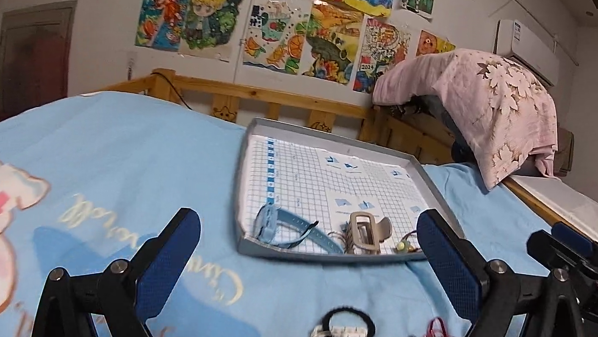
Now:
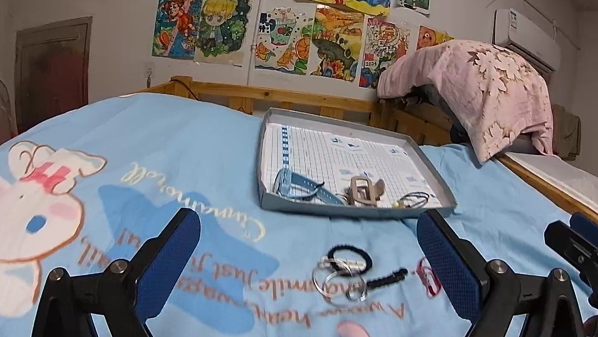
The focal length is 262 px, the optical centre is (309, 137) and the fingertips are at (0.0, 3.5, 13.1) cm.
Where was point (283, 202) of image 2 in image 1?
[265, 250]
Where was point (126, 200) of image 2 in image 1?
[64, 252]
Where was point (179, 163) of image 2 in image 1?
[137, 191]
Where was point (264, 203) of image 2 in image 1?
[241, 248]
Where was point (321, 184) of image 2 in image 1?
[314, 223]
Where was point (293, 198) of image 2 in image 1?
[279, 246]
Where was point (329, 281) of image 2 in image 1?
out of view
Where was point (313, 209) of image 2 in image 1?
[303, 257]
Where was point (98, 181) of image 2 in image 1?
[34, 219]
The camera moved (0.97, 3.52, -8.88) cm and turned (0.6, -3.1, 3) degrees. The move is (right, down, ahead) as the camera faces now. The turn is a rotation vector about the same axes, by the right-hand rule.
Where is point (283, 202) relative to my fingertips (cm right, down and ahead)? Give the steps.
In image 1: (265, 250)
Lens distortion: too large to triangulate
Depth: about 34.2 cm
Right of the camera: about -3.5 cm
Down from the camera: about 8.8 cm
Offset = (right, down, depth) - fingertips = (-3.5, 8.8, 34.2) - (0.0, 3.5, 13.1) = (-3.5, 5.3, 21.1) cm
Would closing now pinch that exact spot? no
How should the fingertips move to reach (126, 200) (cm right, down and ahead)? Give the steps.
In image 1: (64, 252)
Lens distortion: too large to triangulate
Depth: about 22.2 cm
Right of the camera: about -19.3 cm
Down from the camera: about 6.8 cm
Offset = (right, down, depth) - fingertips = (-19.3, 6.8, 22.2) - (0.0, 3.5, 13.1) = (-19.3, 3.3, 9.1) cm
Would closing now pinch that exact spot? no
